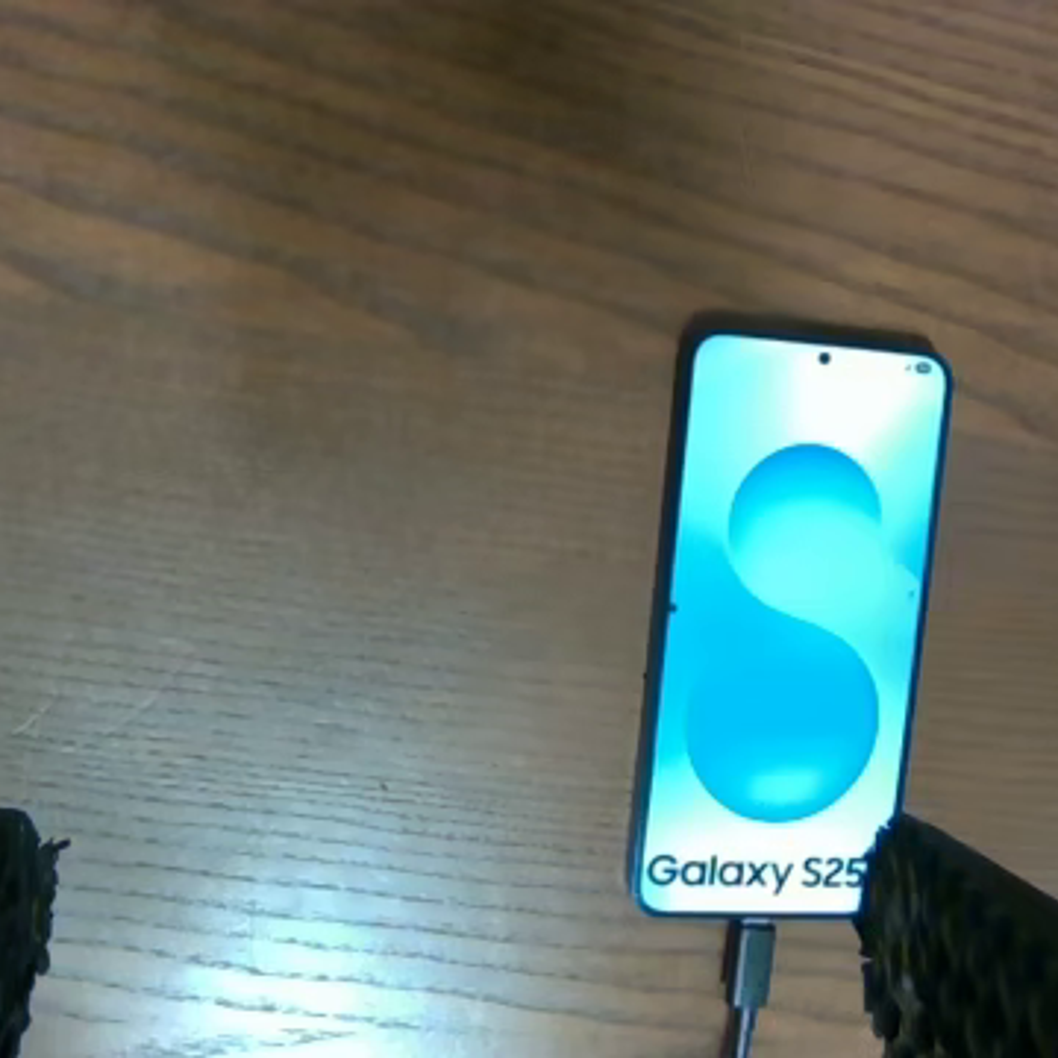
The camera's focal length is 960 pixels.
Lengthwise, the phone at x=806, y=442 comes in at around 16.1 centimeters.
